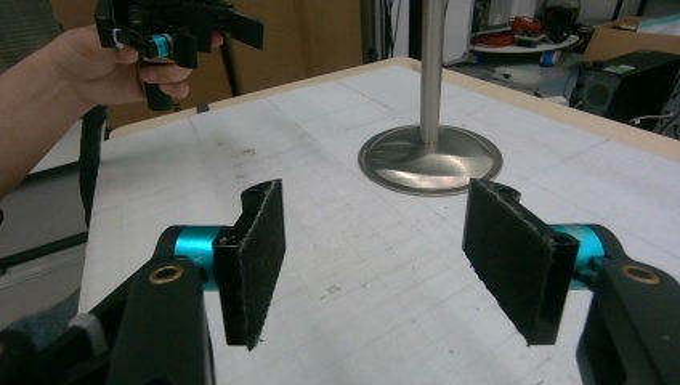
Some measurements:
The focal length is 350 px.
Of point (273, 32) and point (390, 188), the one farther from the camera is point (273, 32).
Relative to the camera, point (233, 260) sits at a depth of 2.9 inches.
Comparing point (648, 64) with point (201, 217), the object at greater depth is point (648, 64).
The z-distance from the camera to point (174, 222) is 12.7 inches.
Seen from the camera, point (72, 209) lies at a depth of 63.5 inches.
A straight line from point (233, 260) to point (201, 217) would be 10.7 inches long.
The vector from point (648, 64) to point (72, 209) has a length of 100.0 inches.
